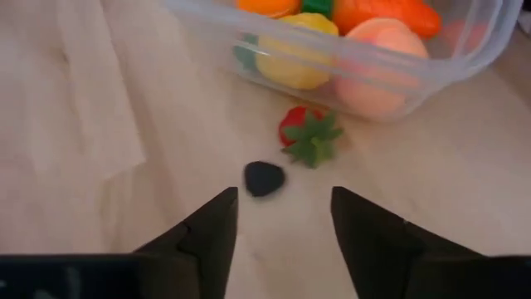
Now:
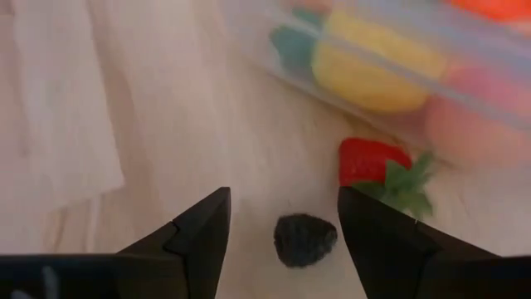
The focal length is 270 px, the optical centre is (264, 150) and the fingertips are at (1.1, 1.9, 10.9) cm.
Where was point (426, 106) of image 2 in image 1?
[332, 82]
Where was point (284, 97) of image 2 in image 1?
[250, 90]
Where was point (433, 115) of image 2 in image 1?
[339, 87]
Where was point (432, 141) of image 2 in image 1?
[344, 102]
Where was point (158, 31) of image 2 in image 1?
[161, 58]
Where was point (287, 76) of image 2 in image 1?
[248, 76]
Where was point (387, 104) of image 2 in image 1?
[306, 81]
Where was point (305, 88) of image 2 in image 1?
[261, 82]
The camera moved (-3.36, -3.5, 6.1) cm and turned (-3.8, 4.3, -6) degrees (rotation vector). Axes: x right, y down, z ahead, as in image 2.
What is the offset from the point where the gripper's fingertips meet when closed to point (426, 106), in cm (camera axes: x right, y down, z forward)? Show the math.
Same point in image 1: (332, 82)
Lens distortion: small
With the camera's turn undone = (332, 82) rotated by (3.8, -4.3, 6) degrees = (319, 70)
Parallax in x = 319 − 426 = -107 px
Pixels from centre = 319 − 264 = 55 px
Depth = (focal length × move right − pixels from centre × move ahead) / parallax = (270 × (-3.36) − 55 × 6.1) / (-107) = (-907.2 − 335.5) / (-107) = -1242.7 / (-107) = 11.6 cm
Right of the camera = (x − centre x) × depth / focal length = (426 − 264) × 11.6 / 270 = 7.0 cm
Down from the camera = (y − centre y) × depth / focal length = (106 − 150) × 11.6 / 270 = -1.9 cm
Offset = (right, down, depth) − fingertips = (7.0, -1.9, 11.6) − (1.1, 1.9, 10.9) = (5.9, -3.8, 0.7) cm
Between the fingers? no
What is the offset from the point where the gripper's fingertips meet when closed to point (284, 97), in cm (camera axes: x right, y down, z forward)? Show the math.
Same point in image 1: (250, 90)
Lens distortion: small
With the camera's turn undone = (250, 90) rotated by (3.8, -4.3, 6) degrees = (237, 68)
Parallax in x = 237 − 284 = -47 px
Pixels from centre = 237 − 264 = -27 px
Depth = (focal length × move right − pixels from centre × move ahead) / parallax = (270 × (-3.36) − (-27) × 6.1) / (-47) = (-907.2 − (-164.7)) / (-47) = -742.5 / (-47) = 15.8 cm
Right of the camera = (x − centre x) × depth / focal length = (284 − 264) × 15.8 / 270 = 1.2 cm
Down from the camera = (y − centre y) × depth / focal length = (97 − 150) × 15.8 / 270 = -3.1 cm
Offset = (right, down, depth) − fingertips = (1.2, -3.1, 15.8) − (1.1, 1.9, 10.9) = (0.1, -5.0, 4.9) cm
Between the fingers? no
